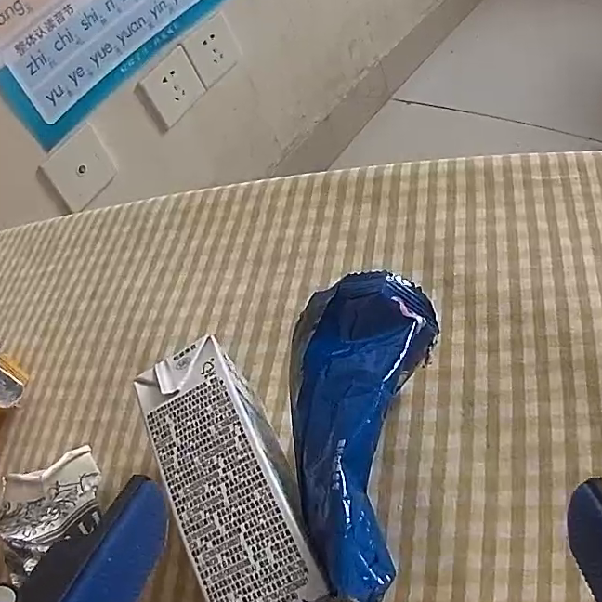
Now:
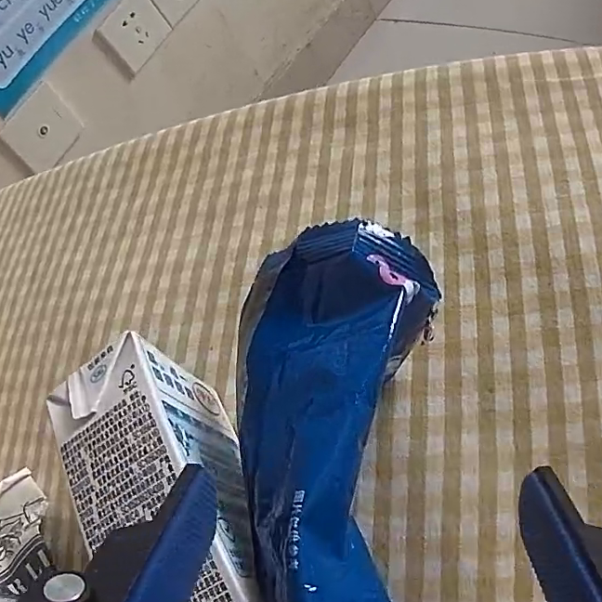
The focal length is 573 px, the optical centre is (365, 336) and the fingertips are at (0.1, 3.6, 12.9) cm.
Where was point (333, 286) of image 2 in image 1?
[365, 316]
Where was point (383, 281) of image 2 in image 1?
[401, 314]
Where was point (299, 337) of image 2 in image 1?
[340, 348]
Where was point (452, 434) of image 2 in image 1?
[441, 434]
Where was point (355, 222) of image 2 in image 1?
[383, 273]
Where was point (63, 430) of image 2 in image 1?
[150, 403]
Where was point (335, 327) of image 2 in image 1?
[366, 343]
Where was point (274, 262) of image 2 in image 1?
[321, 297]
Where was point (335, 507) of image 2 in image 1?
[366, 457]
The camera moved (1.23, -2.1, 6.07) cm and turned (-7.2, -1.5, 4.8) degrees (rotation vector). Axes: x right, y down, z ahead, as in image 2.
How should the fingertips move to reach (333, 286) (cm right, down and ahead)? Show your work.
Same point in image 1: (365, 316)
Lens distortion: small
Corrected for the turn = (365, 316) rotated by (7.2, 1.5, -4.8) degrees = (375, 243)
Shift in y = 243 - 286 = -43 px
Pixels from centre = 243 - 336 = -93 px
Depth = (focal length × move down - pixels from centre × move ahead) / shift = (573 × (-2.1) - (-93) × 6.07) / (-43) = (-1203.3 - (-564.51)) / (-43) = -638.79 / (-43) = 14.9 cm
Right of the camera = (x - centre x) × depth / focal length = (333 - 365) × 14.9 / 573 = -0.8 cm
Down from the camera = (y - centre y) × depth / focal length = (286 - 336) × 14.9 / 573 = -1.3 cm
From the fingertips = (right, down, depth) - fingertips = (-0.8, -1.3, 14.9) - (0.1, 3.6, 12.9) = (-0.9, -4.9, 2.0) cm
Between the fingers? no
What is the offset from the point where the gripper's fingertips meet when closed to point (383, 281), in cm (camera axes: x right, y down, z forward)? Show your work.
Same point in image 1: (401, 314)
Lens distortion: small
Corrected for the turn = (401, 314) rotated by (7.2, 1.5, -4.8) degrees = (412, 237)
Shift in y = 237 - 281 = -44 px
Pixels from centre = 237 - 336 = -99 px
Depth = (focal length × move down - pixels from centre × move ahead) / shift = (573 × (-2.1) - (-99) × 6.07) / (-44) = (-1203.3 - (-600.93)) / (-44) = -602.37 / (-44) = 13.7 cm
Right of the camera = (x - centre x) × depth / focal length = (383 - 365) × 13.7 / 573 = 0.4 cm
Down from the camera = (y - centre y) × depth / focal length = (281 - 336) × 13.7 / 573 = -1.3 cm
From the fingertips = (right, down, depth) - fingertips = (0.4, -1.3, 13.7) - (0.1, 3.6, 12.9) = (0.3, -4.9, 0.8) cm
Between the fingers? no
